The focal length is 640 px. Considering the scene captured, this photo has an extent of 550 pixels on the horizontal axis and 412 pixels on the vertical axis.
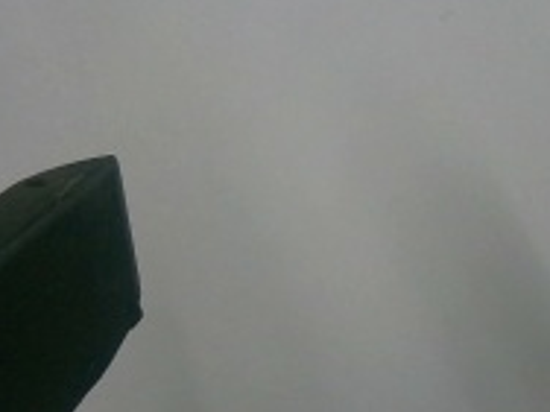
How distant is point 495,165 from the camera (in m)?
0.17

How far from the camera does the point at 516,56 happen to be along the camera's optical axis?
174mm

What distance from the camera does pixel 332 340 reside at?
0.530 ft

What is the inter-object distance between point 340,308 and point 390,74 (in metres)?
0.07

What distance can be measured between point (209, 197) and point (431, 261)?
6.3cm

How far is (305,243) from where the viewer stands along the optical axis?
17.1 cm

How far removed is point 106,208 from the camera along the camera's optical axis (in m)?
0.09

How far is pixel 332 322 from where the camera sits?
16.3 centimetres

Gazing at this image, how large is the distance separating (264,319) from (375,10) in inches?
3.80

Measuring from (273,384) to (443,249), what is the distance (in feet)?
0.18

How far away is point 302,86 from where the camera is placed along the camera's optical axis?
0.610 ft

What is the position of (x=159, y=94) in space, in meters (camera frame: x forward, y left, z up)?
(0.195, 0.032, 0.033)

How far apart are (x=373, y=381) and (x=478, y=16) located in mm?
109

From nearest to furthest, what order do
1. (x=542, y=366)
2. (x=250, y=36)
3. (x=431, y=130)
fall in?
1. (x=542, y=366)
2. (x=431, y=130)
3. (x=250, y=36)

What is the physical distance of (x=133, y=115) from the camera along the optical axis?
195mm

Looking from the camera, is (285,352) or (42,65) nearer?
(285,352)

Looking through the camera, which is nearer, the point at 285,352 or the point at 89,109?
the point at 285,352

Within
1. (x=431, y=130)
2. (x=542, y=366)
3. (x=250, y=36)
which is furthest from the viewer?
(x=250, y=36)

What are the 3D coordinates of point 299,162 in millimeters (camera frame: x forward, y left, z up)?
(179, -8, 12)

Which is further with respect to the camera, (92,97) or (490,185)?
(92,97)

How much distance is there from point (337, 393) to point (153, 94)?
3.97 inches

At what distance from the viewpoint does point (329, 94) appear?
0.18 metres

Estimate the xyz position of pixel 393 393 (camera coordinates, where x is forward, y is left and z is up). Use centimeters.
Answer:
(15.4, -2.9, -4.6)
